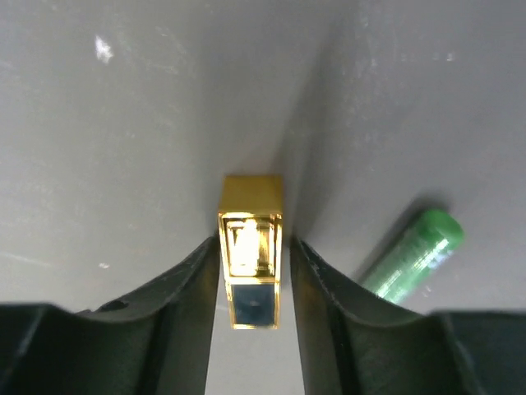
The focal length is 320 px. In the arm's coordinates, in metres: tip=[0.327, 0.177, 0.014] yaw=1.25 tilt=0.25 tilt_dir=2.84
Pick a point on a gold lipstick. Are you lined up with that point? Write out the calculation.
Gold lipstick: pixel (250, 255)
Where the gripper would land: (254, 243)
Gap right in the picture ≈ -0.001 m
Gap up in the picture ≈ 0.012 m, after correcting for the viewing angle (in raw pixels, the point is below the landing spot)
Picture right, in the arm's axes = (cos(yaw), sin(yaw)) = (cos(1.25), sin(1.25)) = (0.315, 0.949)
Picture up, in the arm's axes = (-sin(yaw), cos(yaw)) = (-0.949, 0.315)
Move = gap right * picture right + gap up * picture up = -0.001 * (0.315, 0.949) + 0.012 * (-0.949, 0.315) = (-0.012, 0.003) m
Target = tip + move = (0.327, 0.177) + (-0.012, 0.003) = (0.315, 0.180) m
Distance to move = sqrt((-0.012)^2 + 0.003^2) = 0.012 m
Lined up (within 0.02 m)? 0.012 < 0.02, so yes
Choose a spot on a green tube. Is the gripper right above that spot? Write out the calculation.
Green tube: pixel (413, 253)
Where the gripper would land: (254, 243)
Gap right in the picture ≈ 0.067 m
Gap up in the picture ≈ 0.008 m, after correcting for the viewing angle (in raw pixels, the point is below the landing spot)
Picture right, in the arm's axes = (cos(yaw), sin(yaw)) = (cos(1.25), sin(1.25)) = (0.315, 0.949)
Picture up, in the arm's axes = (-sin(yaw), cos(yaw)) = (-0.949, 0.315)
Move = gap right * picture right + gap up * picture up = 0.067 * (0.315, 0.949) + 0.008 * (-0.949, 0.315) = (0.014, 0.066) m
Target = tip + move = (0.327, 0.177) + (0.014, 0.066) = (0.341, 0.243) m
Distance to move = sqrt(0.014^2 + 0.066^2) = 0.067 m
Lined up (within 0.02 m)? 0.067 >= 0.02, so no
